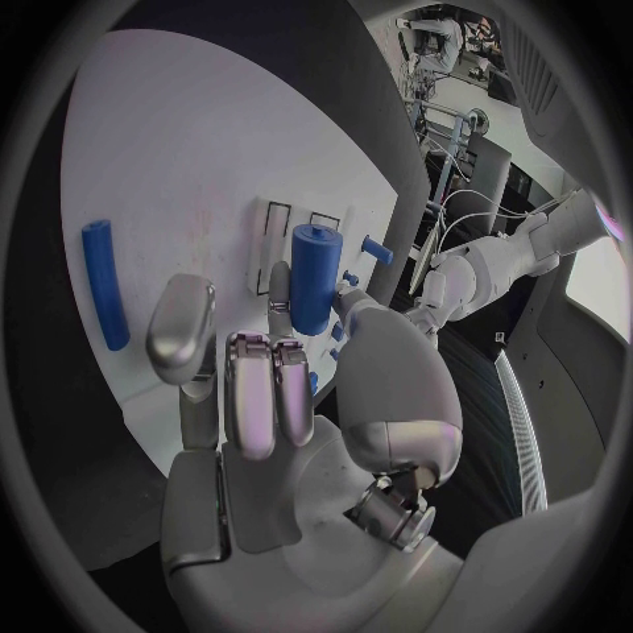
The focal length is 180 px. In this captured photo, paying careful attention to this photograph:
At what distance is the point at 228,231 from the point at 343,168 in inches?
4.75

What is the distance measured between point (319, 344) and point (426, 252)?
4.688 ft

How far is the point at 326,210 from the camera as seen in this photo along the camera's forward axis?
0.157m

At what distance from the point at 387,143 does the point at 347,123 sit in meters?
0.102

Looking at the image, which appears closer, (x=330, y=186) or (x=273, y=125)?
(x=273, y=125)

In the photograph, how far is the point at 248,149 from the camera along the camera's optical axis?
83mm

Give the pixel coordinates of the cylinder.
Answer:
[315, 276]

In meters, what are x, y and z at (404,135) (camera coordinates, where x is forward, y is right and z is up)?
(0.210, 0.151, 0.237)

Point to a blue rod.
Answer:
(104, 282)

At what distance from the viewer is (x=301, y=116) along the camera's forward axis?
0.095 m

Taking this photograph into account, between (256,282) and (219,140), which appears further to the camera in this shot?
(256,282)

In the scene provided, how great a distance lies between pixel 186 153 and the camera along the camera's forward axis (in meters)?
0.061

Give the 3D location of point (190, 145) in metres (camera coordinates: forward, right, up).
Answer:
(0.060, -0.060, 0.068)

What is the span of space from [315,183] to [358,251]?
0.123 meters

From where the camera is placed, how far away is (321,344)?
0.286 m

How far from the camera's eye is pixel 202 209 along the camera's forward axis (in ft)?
0.264

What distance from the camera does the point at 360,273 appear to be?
28.1cm

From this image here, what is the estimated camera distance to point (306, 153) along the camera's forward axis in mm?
113

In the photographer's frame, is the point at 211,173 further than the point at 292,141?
No
